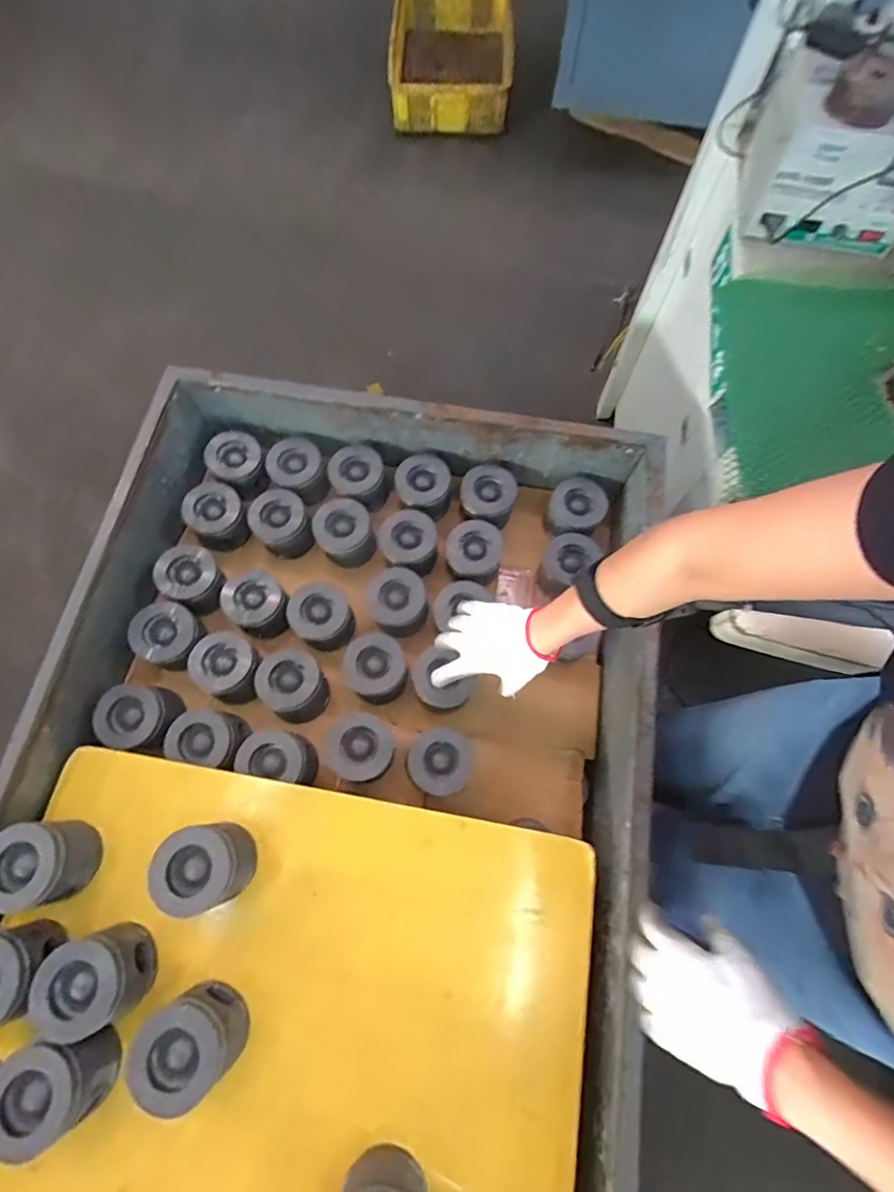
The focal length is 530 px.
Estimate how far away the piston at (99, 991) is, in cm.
54.0
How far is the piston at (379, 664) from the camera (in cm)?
75.2
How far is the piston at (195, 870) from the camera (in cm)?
56.9
